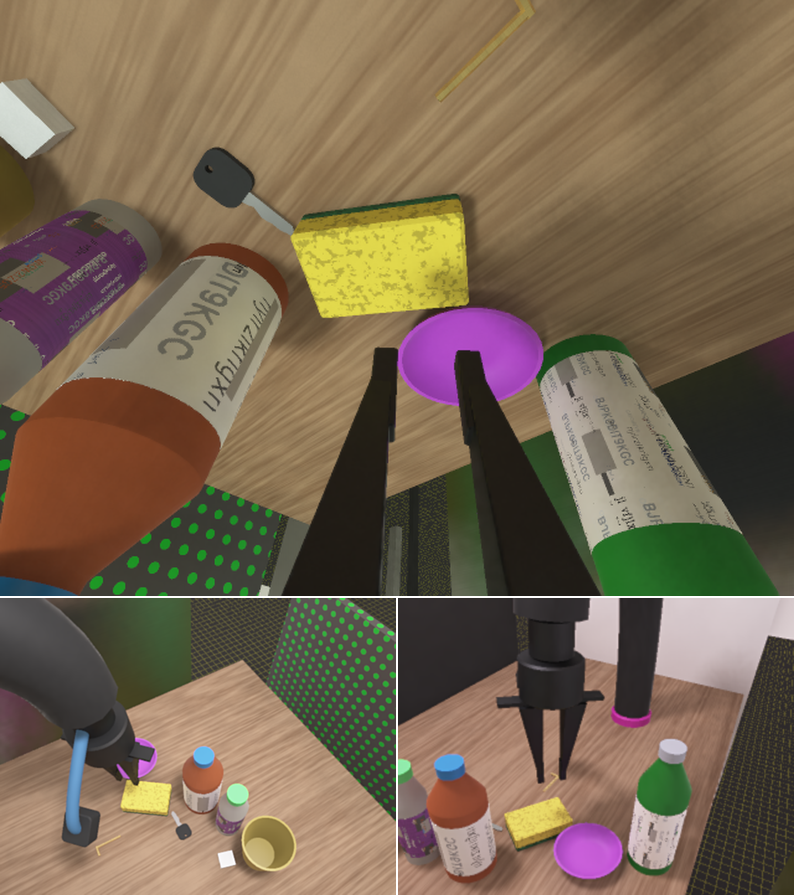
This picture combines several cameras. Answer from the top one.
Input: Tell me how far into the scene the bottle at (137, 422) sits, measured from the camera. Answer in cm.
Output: 12.4cm
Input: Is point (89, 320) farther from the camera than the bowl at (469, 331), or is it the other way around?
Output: the bowl at (469, 331)
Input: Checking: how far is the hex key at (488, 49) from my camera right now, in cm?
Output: 14.3cm
